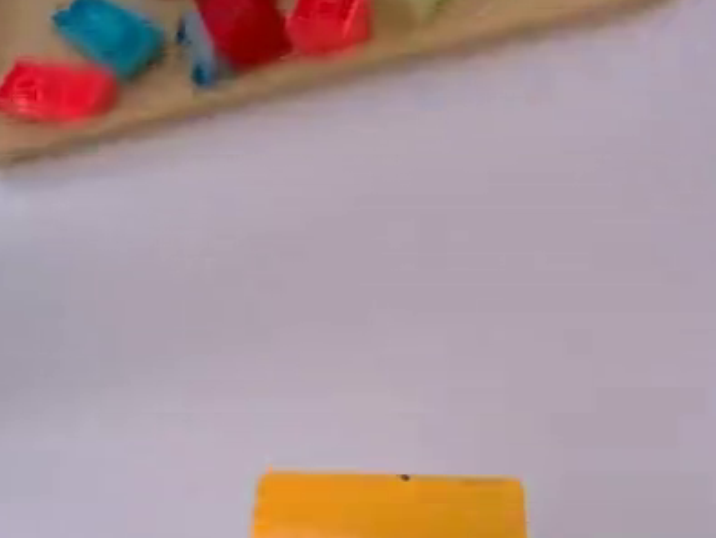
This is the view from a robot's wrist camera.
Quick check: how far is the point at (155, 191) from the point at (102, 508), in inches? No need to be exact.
6 in.

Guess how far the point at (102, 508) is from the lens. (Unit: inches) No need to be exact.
11 in.

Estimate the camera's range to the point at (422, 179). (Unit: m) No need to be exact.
0.32 m.

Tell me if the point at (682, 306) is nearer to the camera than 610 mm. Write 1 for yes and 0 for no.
1

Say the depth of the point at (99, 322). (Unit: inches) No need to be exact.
13 in.

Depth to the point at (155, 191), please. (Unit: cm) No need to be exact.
35 cm.

